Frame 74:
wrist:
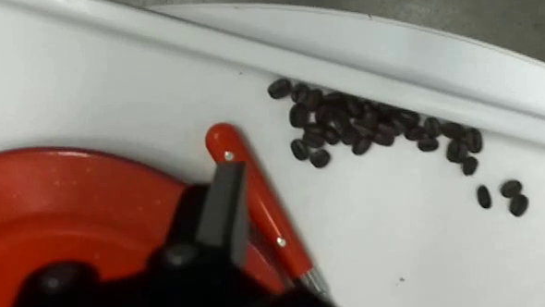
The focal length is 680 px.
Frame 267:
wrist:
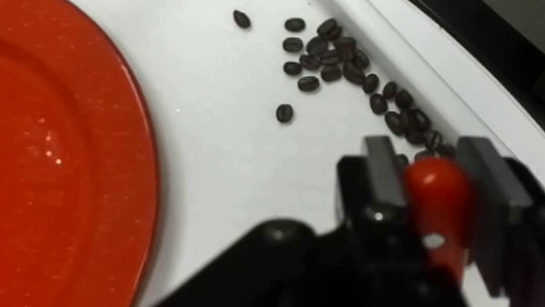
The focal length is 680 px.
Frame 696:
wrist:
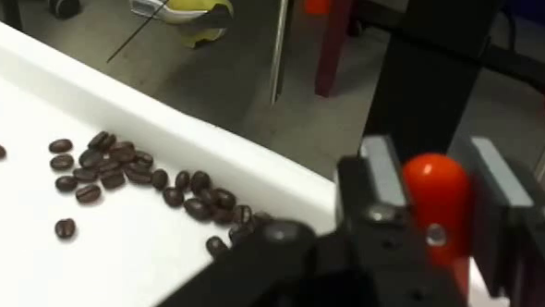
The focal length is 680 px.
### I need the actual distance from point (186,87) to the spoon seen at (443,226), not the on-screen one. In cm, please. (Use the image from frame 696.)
~134.9 centimeters

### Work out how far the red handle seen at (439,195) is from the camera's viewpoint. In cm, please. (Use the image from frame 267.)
Roughly 15.2 centimeters.

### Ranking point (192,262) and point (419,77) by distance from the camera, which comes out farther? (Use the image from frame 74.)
I'd go with point (419,77).

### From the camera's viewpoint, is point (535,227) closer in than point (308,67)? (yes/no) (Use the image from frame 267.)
yes

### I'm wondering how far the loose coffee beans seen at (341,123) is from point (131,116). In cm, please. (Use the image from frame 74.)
Straight line: 10.4 centimeters.

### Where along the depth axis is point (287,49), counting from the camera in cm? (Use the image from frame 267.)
Approximately 35.4 centimeters.

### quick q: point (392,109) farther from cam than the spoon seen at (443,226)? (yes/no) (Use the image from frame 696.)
yes

